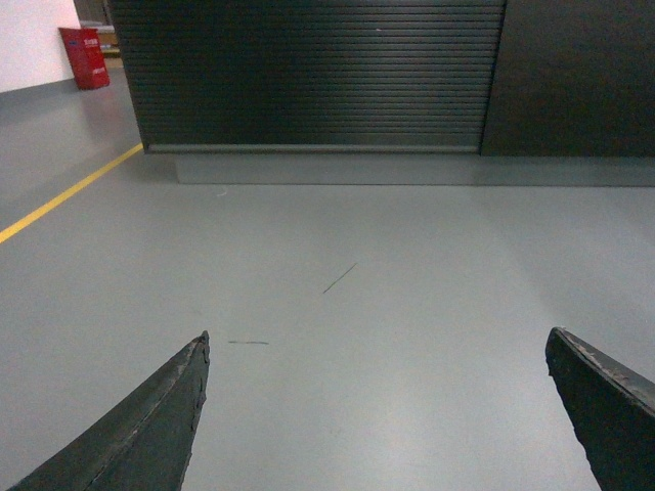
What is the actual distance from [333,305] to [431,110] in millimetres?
896

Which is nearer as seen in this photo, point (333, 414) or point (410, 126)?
point (333, 414)

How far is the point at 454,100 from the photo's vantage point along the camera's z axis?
1.501 m

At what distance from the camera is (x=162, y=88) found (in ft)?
4.975

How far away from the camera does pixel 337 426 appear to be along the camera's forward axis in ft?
2.436

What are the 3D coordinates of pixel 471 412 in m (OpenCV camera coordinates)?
(0.253, 0.298, 0.764)

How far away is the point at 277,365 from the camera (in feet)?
2.839

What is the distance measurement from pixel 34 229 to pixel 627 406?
5.627 feet

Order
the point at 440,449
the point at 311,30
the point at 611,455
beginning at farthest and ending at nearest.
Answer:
the point at 311,30 > the point at 440,449 > the point at 611,455

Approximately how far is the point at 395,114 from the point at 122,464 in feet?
5.215

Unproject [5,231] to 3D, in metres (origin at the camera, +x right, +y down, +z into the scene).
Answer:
(-1.122, -0.074, 1.386)

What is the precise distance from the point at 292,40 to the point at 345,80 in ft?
0.743

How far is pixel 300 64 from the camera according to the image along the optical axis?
1458 mm

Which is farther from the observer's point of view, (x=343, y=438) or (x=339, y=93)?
(x=339, y=93)

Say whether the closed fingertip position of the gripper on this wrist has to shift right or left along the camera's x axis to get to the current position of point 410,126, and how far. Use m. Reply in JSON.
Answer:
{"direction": "right", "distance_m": 0.275}

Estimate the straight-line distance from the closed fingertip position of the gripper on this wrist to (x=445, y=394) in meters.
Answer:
0.773

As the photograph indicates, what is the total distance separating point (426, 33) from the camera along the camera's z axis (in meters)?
1.395

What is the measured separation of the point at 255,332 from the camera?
951 millimetres

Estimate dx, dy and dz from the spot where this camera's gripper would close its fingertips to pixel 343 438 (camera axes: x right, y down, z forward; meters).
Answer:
(0.004, 0.304, 0.621)

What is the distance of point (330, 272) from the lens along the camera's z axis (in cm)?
117.3

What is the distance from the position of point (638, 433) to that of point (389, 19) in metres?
1.549

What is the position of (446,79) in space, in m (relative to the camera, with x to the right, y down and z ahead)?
(0.397, -0.625, 1.466)

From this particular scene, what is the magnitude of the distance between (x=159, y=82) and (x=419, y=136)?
990 millimetres

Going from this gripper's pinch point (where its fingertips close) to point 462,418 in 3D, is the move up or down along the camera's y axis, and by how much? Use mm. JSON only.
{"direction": "down", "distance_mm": 283}

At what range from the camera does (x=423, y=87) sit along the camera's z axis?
4.865 feet

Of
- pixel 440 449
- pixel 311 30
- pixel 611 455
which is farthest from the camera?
pixel 311 30

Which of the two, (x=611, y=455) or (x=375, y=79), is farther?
(x=375, y=79)
